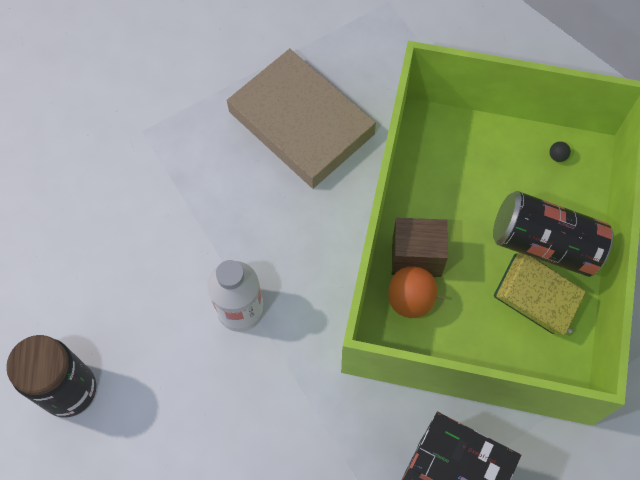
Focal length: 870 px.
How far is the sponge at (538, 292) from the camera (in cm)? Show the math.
True size ~ 9.6 cm
Edges: (505, 272), (574, 315)
Apparent size = sqrt((574 - 505)**2 + (315 - 272)**2) = 81 px
Distance = focal length * true size / apparent size = 870 * 9.6 / 81 = 103.1 cm
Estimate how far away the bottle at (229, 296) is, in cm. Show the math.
True size ~ 5.5 cm
Edges: (212, 301), (260, 289)
Apparent size = sqrt((260 - 212)**2 + (301 - 289)**2) = 49 px
Distance = focal length * true size / apparent size = 870 * 5.5 / 49 = 97.7 cm
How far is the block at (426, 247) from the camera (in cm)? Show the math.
True size ~ 6.5 cm
Edges: (392, 247), (447, 247)
Apparent size = 447 - 392 = 55 px
Distance = focal length * true size / apparent size = 870 * 6.5 / 55 = 102.8 cm
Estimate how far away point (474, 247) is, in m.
1.102
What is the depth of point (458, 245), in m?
1.103
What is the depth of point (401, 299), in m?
1.021
